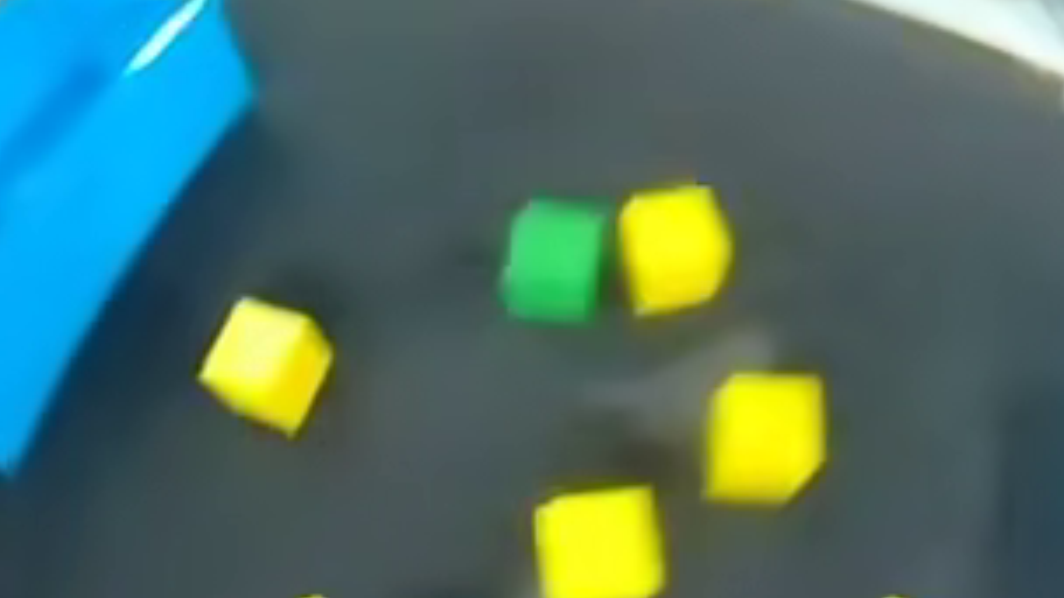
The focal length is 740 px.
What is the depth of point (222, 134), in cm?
29.5
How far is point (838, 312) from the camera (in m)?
0.276
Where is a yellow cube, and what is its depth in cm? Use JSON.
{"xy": [673, 250], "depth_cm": 25.0}
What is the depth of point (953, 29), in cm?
141.7
